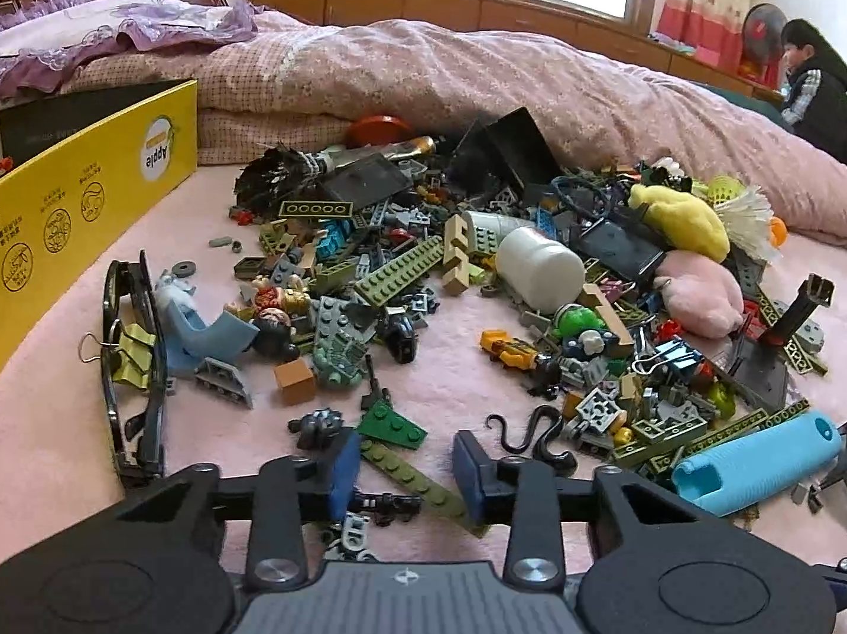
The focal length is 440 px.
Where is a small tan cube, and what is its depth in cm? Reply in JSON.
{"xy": [295, 381], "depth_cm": 17.0}
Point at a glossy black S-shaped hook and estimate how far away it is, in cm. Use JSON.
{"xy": [539, 436], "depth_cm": 17.7}
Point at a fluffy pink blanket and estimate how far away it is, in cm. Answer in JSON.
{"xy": [48, 445], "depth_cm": 13.8}
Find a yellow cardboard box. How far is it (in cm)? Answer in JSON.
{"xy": [42, 232], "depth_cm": 18.4}
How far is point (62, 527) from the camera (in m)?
0.114
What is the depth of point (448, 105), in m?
0.388
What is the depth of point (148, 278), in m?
0.196
